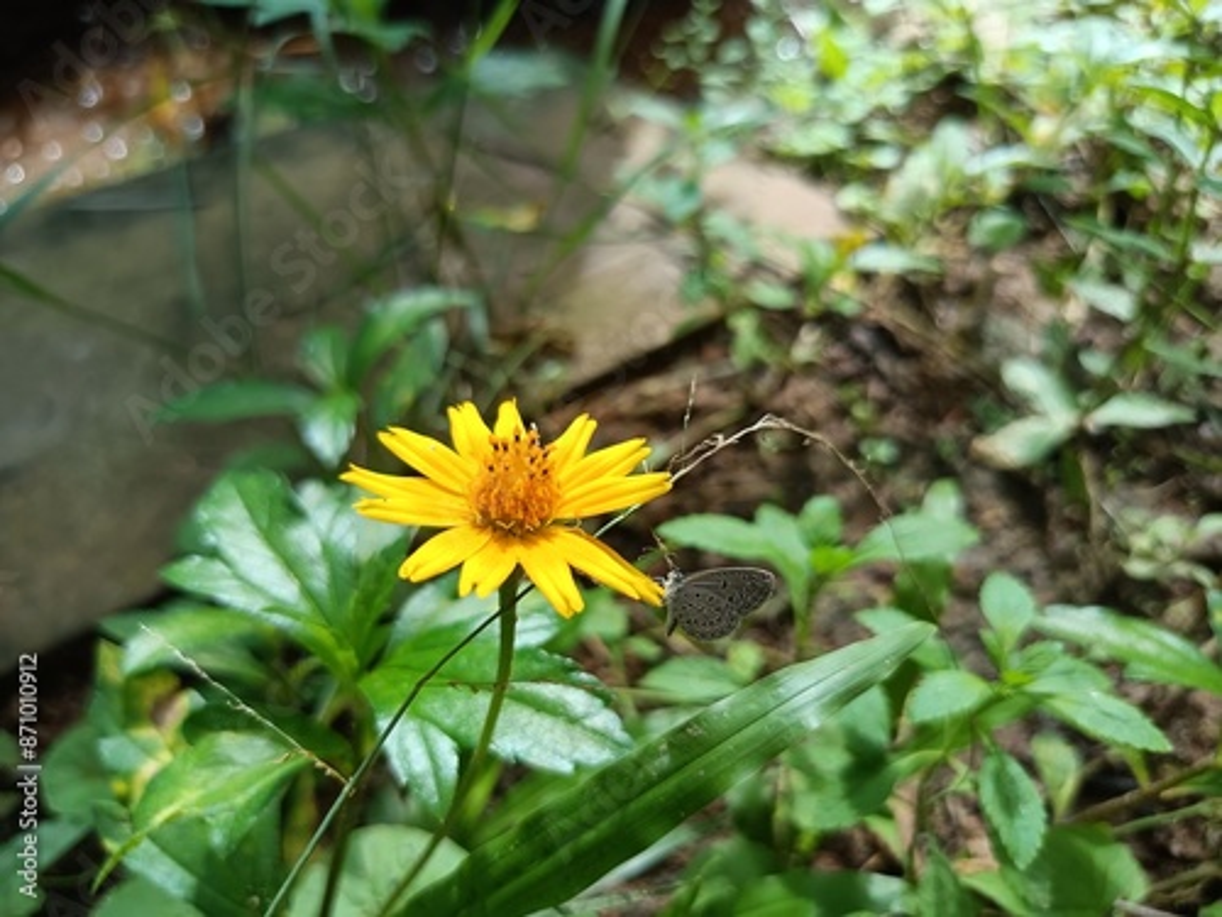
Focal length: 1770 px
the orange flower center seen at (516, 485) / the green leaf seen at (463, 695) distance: 0.8 inches
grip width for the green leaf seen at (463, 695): 0.9 inches
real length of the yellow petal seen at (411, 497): 0.4 inches
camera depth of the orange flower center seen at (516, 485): 5.8 inches
